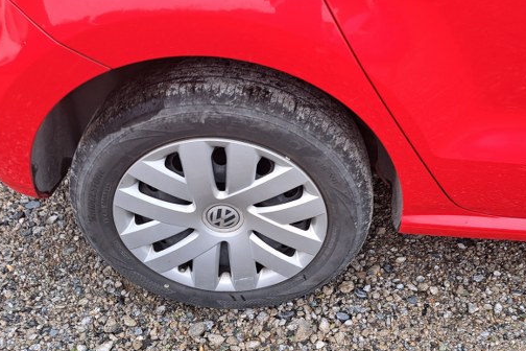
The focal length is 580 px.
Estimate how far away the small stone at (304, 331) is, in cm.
124.6
